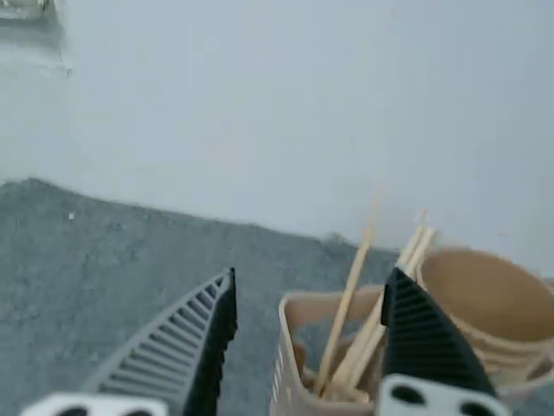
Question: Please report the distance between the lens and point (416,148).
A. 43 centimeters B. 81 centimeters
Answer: A

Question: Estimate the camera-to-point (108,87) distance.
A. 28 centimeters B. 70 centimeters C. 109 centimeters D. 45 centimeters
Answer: D

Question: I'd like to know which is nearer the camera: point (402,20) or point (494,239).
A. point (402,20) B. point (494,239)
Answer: A

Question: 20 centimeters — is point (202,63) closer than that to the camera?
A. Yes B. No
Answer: B

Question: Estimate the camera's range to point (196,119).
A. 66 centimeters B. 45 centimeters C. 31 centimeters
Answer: B

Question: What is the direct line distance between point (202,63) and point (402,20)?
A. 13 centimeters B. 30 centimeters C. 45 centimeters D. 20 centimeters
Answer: D

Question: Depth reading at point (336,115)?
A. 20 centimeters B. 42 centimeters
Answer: B

